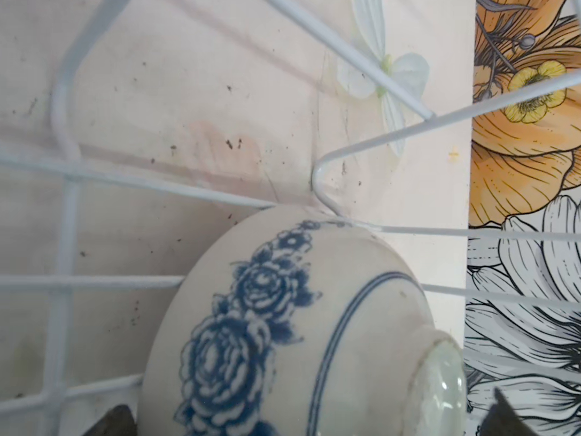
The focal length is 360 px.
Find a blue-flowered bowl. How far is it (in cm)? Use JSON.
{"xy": [287, 358], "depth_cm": 8.2}
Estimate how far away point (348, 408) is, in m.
0.080
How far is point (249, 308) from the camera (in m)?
0.089
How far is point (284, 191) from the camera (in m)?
0.171
